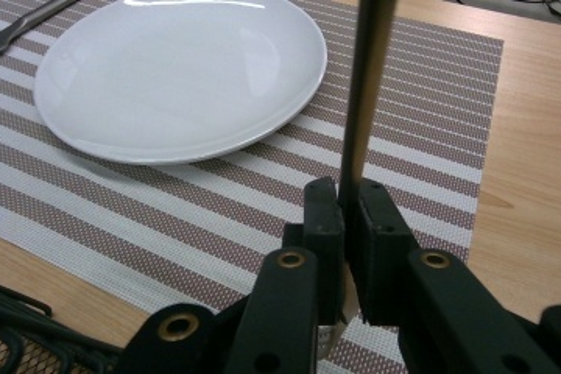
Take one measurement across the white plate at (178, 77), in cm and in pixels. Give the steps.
True span: about 19.1 cm
Edge pixels: (35, 82), (320, 82)
Apparent span = 320 - 35 = 285 px
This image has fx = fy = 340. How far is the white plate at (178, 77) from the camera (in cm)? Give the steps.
Depth = focal length * true span / apparent span = 340 * 19.1 / 285 = 22.8 cm
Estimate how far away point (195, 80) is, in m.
0.25
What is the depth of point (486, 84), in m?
0.25
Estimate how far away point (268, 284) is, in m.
0.06
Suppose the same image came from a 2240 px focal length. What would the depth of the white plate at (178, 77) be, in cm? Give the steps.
Depth = focal length * true span / apparent span = 2240 * 19.1 / 285 = 150.1 cm
